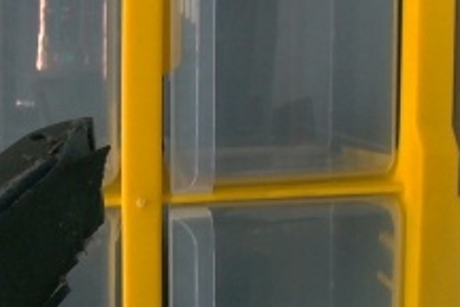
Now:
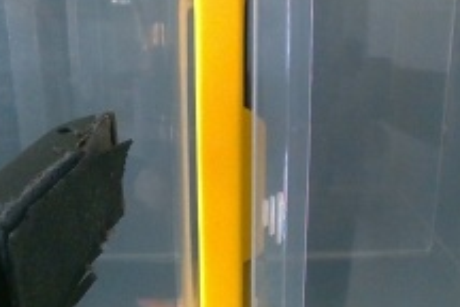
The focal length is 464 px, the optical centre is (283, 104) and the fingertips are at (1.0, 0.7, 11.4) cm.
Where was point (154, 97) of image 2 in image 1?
[86, 306]
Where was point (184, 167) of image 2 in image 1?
out of view
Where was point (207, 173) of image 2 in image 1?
out of view
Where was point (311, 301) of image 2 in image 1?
out of view
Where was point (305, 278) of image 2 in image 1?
out of view
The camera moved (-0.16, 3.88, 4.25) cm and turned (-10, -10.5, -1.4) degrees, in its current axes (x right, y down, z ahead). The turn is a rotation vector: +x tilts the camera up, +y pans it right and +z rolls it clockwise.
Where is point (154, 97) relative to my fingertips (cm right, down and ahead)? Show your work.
Same point in image 1: (86, 306)
Lens distortion: small
With the camera's turn undone = (86, 306) rotated by (10, 10.5, 1.4) degrees = (185, 204)
Shift in y = 204 − 97 = 107 px
Pixels from centre = 204 − 104 = 100 px
Depth = (focal length × move down − pixels from centre × move ahead) / shift = (464 × 3.88 − 100 × 4.25) / 107 = (1800.32 − 425) / 107 = 1375.32 / 107 = 12.9 cm
Right of the camera = (x − centre x) × depth / focal length = (154 − 283) × 12.9 / 464 = -3.6 cm
Down from the camera = (y − centre y) × depth / focal length = (97 − 104) × 12.9 / 464 = -0.2 cm
From the fingertips = (right, down, depth) − fingertips = (-3.6, -0.2, 12.9) − (1.0, 0.7, 11.4) = (-4.6, -0.9, 1.5) cm
Between the fingers? no
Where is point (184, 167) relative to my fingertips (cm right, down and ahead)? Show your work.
Same point in image 1: out of view, so can't triangulate
Depth by eye ≈ 12.3 cm
Right of the camera = (x − centre x) × depth / focal length = (184 − 283) × 12.3 / 464 = -2.6 cm
Down from the camera = (y − centre y) × depth / focal length = (167 − 104) × 12.3 / 464 = 1.7 cm
From the fingertips = (right, down, depth) − fingertips = (-2.6, 1.7, 12.3) − (1.0, 0.7, 11.4) = (-3.6, 1.0, 0.9) cm
Between the fingers? maybe
